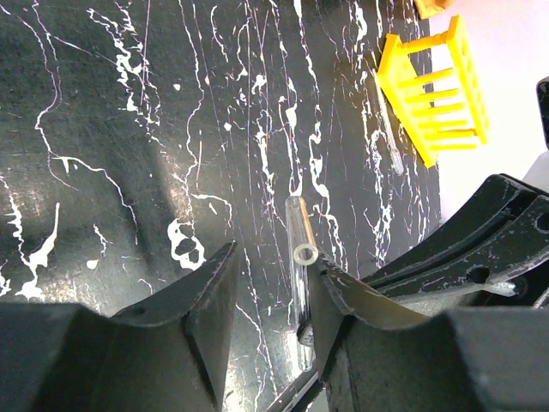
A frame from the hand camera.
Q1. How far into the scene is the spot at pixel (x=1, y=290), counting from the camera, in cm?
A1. 16.1 centimeters, roughly.

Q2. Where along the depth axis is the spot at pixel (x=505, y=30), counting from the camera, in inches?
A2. Looks like 22.2 inches.

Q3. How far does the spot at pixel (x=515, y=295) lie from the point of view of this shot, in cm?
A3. Roughly 13.4 centimeters.

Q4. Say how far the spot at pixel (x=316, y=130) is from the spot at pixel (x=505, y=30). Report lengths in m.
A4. Approximately 0.467 meters.

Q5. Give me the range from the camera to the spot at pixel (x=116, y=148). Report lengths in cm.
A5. The depth is 19.8 centimeters.

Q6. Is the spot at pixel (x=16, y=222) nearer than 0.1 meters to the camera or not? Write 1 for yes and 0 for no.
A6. 0

